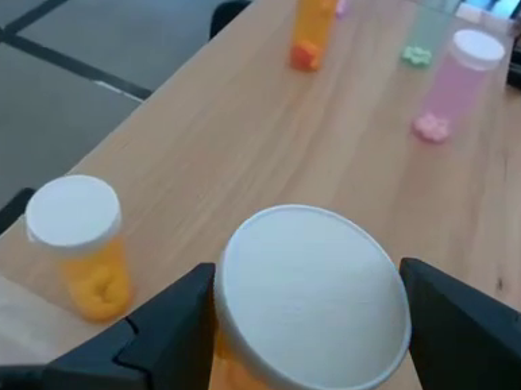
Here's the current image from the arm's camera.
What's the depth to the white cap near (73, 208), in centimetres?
13.1 centimetres
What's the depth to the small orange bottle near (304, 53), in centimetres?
28.4 centimetres
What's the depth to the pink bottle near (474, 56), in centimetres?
21.8 centimetres
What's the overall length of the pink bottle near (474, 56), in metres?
0.065 metres
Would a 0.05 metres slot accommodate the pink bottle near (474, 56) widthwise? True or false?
true
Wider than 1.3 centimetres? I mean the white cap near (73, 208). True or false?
true
